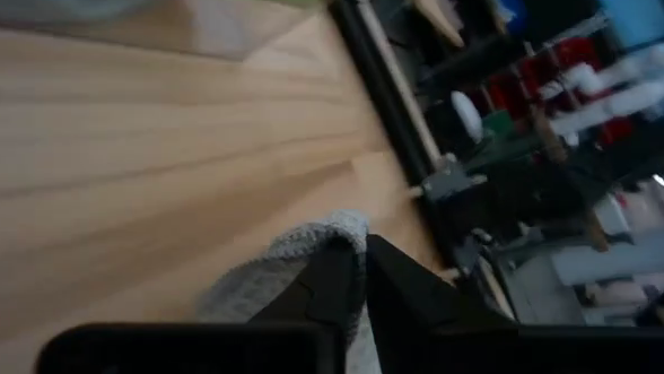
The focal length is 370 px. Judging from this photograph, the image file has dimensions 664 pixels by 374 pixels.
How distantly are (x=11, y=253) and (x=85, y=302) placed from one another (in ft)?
0.098

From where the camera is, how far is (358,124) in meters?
0.387

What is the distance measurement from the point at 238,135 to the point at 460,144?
2333 millimetres

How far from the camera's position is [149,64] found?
7.85 inches

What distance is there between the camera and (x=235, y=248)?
0.203 metres

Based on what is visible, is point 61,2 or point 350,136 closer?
point 61,2

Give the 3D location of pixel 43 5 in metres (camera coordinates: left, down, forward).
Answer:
(0.131, -0.083, 0.163)

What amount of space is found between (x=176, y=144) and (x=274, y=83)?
0.386ft

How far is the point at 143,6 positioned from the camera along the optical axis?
0.677ft

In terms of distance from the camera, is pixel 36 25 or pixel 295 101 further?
pixel 295 101

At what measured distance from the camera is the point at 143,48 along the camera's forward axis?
200mm

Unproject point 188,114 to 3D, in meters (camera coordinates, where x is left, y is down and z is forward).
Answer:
(0.083, -0.042, 0.209)

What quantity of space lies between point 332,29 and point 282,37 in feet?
0.382

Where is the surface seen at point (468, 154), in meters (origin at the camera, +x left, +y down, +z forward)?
(-0.851, -0.205, 2.303)

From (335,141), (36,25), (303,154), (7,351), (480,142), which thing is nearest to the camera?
(7,351)

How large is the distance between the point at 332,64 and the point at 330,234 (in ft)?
1.054

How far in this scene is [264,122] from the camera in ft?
0.864

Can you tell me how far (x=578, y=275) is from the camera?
4.025m

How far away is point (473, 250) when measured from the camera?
464mm

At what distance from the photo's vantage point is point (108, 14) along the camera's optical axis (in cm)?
18.9

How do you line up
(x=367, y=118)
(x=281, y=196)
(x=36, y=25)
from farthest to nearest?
(x=367, y=118) → (x=281, y=196) → (x=36, y=25)

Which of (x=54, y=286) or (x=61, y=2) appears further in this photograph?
(x=61, y=2)

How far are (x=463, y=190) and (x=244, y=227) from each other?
0.995 feet
